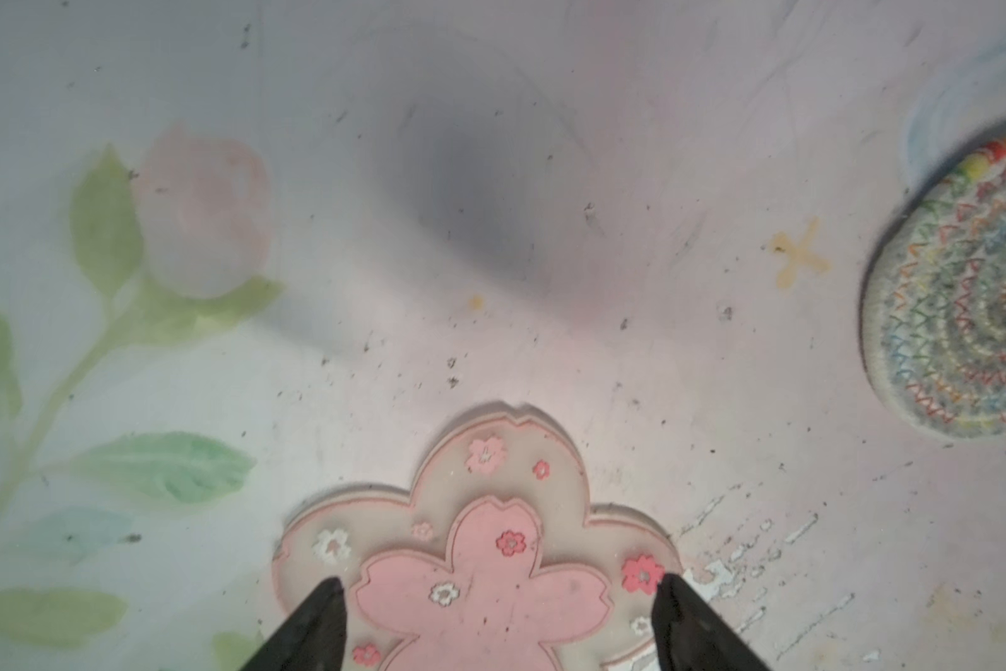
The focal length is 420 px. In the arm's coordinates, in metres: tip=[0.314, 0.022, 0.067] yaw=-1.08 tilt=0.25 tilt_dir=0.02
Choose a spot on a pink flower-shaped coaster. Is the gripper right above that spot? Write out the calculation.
Pink flower-shaped coaster: pixel (478, 578)
Where the gripper would land: (475, 457)
Gap right in the picture ≈ 0.000 m
Gap up in the picture ≈ -0.048 m
Picture right, in the arm's axes = (cos(yaw), sin(yaw)) = (cos(-1.08), sin(-1.08)) = (0.471, -0.882)
Picture up, in the arm's axes = (-sin(yaw), cos(yaw)) = (0.882, 0.471)
Move = gap right * picture right + gap up * picture up = 0.000 * (0.471, -0.882) + (-0.048) * (0.882, 0.471) = (-0.042, -0.023) m
Target = tip + move = (0.314, 0.022) + (-0.042, -0.023) = (0.272, -0.001) m
Length of the move = sqrt((-0.042)^2 + (-0.023)^2) = 0.048 m
Lined up (within 0.02 m)? 0.048 >= 0.02, so no
